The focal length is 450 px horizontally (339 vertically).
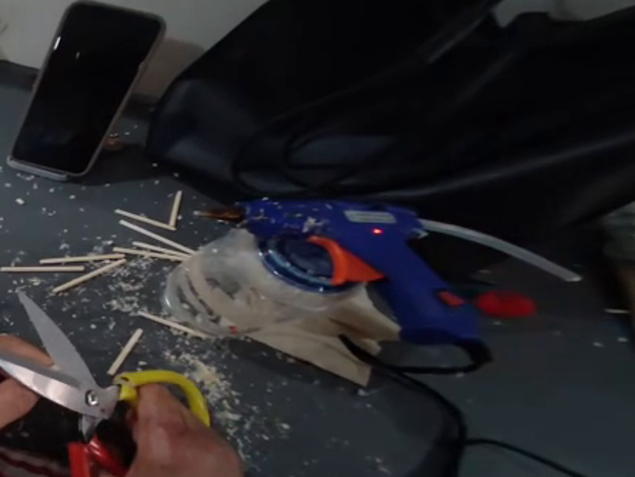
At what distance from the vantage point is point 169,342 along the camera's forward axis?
1.192 ft

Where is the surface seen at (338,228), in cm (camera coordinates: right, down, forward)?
(1.3, -0.7, 31.5)

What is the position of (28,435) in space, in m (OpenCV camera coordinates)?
(-0.144, 0.168, 0.254)

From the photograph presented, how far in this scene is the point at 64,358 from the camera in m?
0.22

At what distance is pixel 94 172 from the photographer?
427 mm

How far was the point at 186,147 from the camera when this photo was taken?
0.46 m

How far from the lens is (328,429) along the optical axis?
40.3 centimetres

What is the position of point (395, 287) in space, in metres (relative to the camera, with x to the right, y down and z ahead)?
(0.037, 0.034, 0.317)

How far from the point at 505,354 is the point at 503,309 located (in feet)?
0.17

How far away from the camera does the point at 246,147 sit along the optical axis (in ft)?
1.45

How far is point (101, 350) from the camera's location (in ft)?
1.06

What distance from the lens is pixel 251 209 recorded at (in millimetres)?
291

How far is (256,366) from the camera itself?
1.306 feet

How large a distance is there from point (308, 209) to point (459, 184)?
0.19 metres
